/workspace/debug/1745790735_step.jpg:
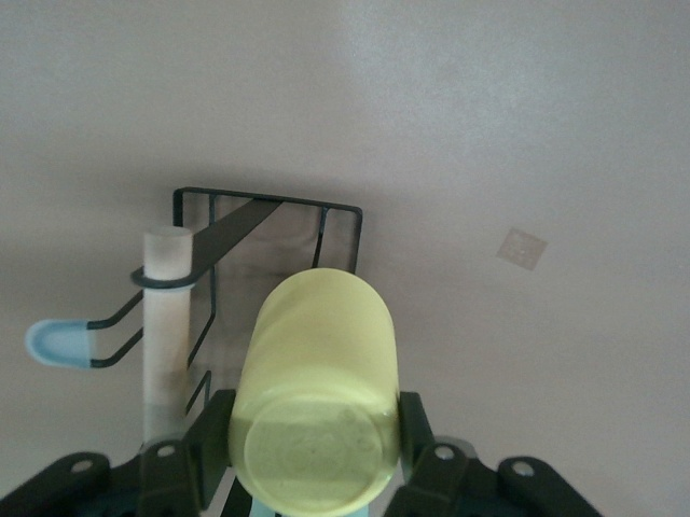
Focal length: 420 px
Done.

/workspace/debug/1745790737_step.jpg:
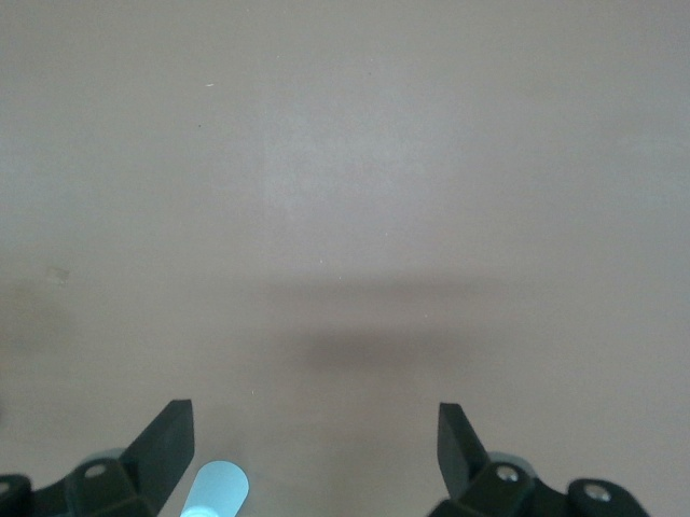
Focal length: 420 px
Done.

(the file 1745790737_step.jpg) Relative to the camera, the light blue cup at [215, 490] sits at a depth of 0.532 meters.
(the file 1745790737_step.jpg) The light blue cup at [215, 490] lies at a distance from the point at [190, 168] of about 0.415 meters.
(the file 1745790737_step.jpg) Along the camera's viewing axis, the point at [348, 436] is 0.571 meters out.
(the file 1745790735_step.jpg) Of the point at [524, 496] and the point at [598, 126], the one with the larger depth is the point at [598, 126].
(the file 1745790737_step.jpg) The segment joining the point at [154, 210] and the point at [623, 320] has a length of 0.631 meters.
